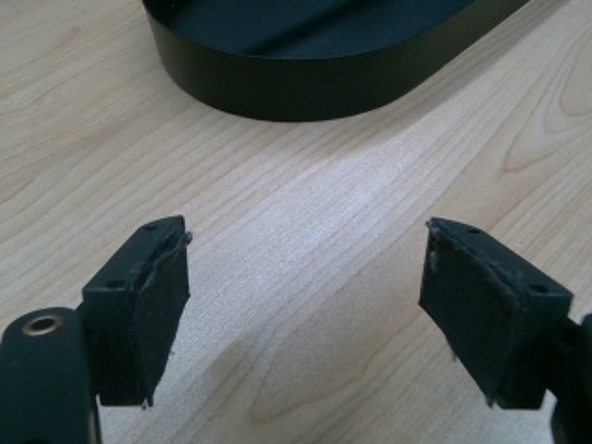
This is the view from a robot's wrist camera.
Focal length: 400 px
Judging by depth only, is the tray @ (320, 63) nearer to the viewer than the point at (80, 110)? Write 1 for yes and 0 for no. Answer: 1
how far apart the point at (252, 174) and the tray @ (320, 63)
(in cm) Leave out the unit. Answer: 4.9
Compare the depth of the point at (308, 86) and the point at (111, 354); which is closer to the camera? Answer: point at (111, 354)
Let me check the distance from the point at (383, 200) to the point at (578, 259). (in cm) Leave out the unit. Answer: 6.5
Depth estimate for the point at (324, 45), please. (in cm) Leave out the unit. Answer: 20.2
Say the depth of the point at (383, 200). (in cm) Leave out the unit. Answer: 15.2
